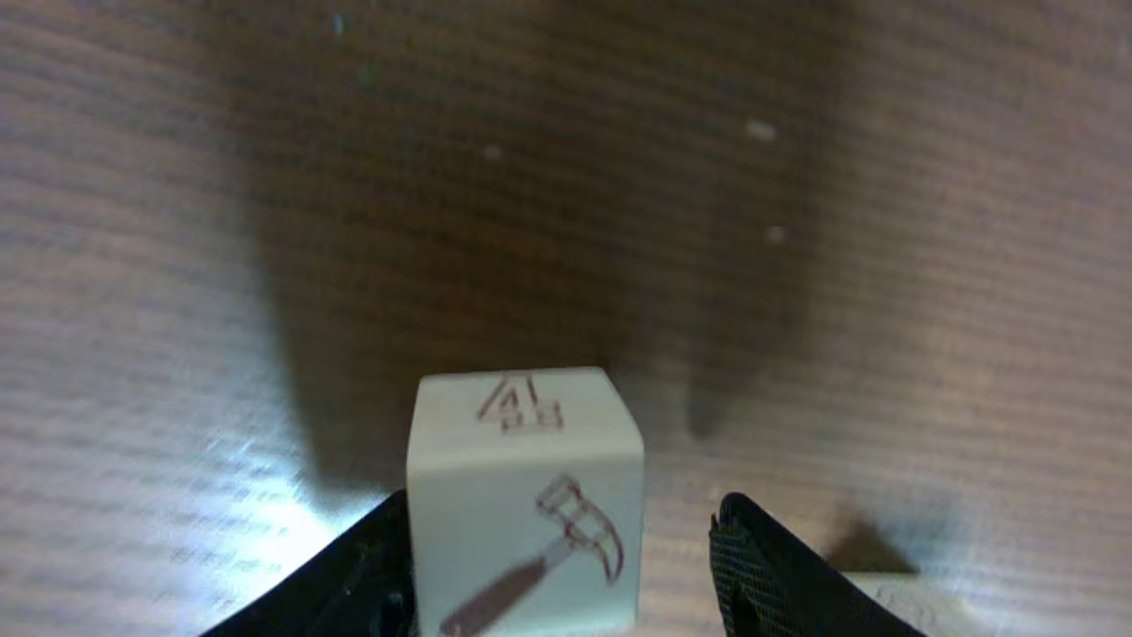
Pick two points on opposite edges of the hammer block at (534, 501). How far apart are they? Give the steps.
Actual span ~ 3.0 cm
Edges: (409, 504), (643, 499)
Span in the image = sqrt((643 - 409)**2 + (504 - 499)**2) = 234 px
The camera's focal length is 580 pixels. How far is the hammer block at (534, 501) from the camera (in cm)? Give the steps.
Depth = focal length * actual span / span in the image = 580 * 3.0 / 234 = 7.4 cm
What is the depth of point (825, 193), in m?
0.101
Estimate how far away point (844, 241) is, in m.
0.104
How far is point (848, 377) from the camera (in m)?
0.113
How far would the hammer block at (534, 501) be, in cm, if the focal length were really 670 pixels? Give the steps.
Depth = focal length * actual span / span in the image = 670 * 3.0 / 234 = 8.6 cm
